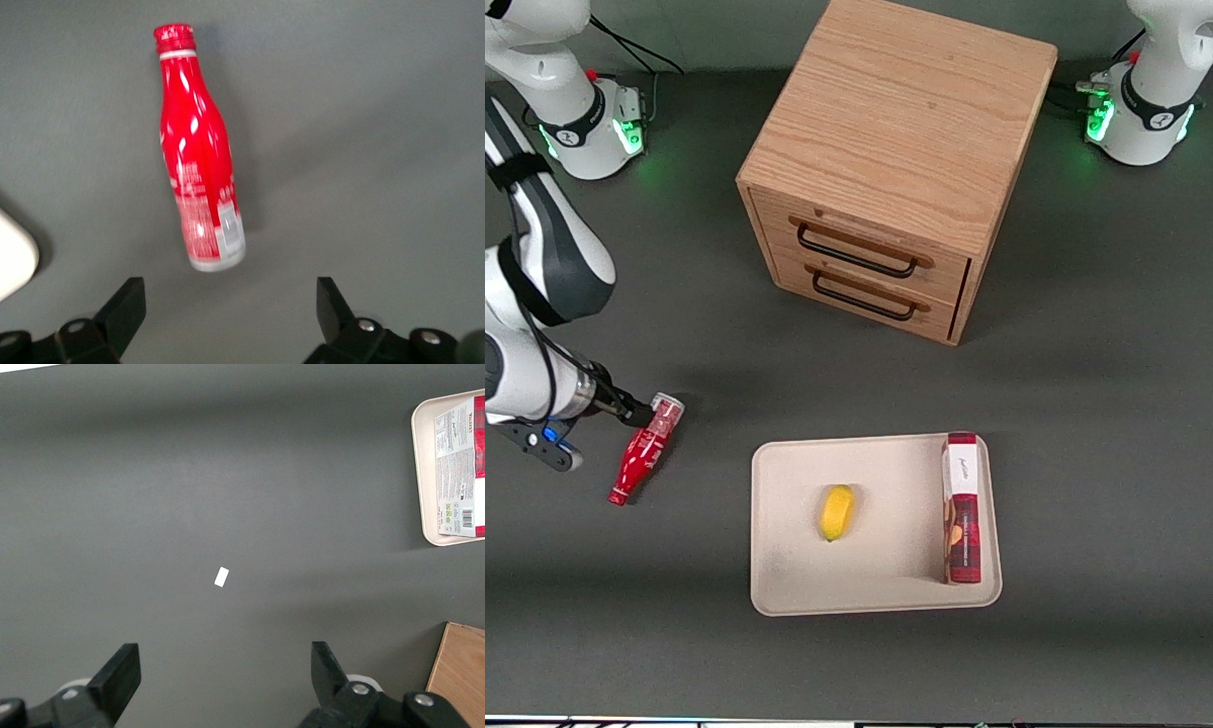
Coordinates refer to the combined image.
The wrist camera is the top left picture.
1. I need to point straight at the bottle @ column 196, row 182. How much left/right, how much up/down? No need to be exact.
3cm left / 5cm up
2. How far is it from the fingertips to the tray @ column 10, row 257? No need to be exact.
21cm
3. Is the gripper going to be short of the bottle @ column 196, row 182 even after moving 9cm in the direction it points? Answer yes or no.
No
